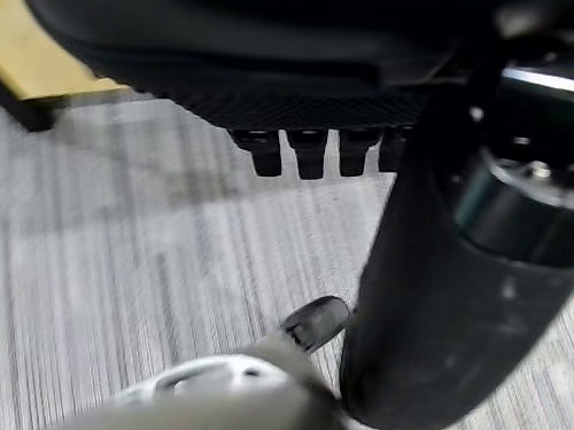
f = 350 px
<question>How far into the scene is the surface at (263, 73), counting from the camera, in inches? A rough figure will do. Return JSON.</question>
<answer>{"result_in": 2}</answer>
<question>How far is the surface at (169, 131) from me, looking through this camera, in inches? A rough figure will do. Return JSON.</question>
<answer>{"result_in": 27}</answer>
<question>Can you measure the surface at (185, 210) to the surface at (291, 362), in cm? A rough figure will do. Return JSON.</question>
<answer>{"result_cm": 56}</answer>
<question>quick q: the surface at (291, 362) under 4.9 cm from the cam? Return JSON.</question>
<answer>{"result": false}</answer>
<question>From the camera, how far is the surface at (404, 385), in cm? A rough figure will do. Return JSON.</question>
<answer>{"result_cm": 7}</answer>
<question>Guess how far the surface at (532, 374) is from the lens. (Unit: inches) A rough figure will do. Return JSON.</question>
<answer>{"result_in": 23}</answer>
